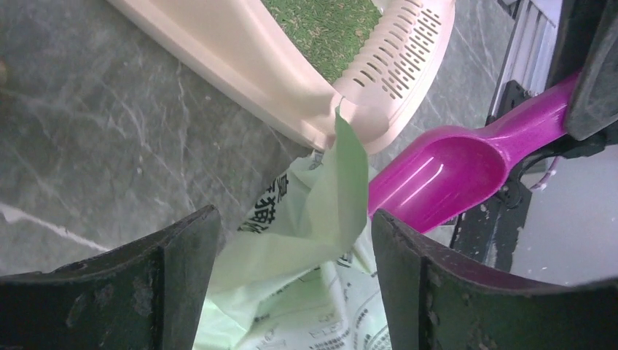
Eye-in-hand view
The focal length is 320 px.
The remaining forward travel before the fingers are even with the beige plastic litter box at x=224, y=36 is 0.135 m.
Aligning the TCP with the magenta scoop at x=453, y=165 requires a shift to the right.
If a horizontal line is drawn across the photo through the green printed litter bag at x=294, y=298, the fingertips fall above it.
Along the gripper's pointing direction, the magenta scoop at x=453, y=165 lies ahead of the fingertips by 0.055 m.
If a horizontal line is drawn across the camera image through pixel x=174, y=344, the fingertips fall above it.
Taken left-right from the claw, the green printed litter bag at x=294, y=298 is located 0.004 m to the left.
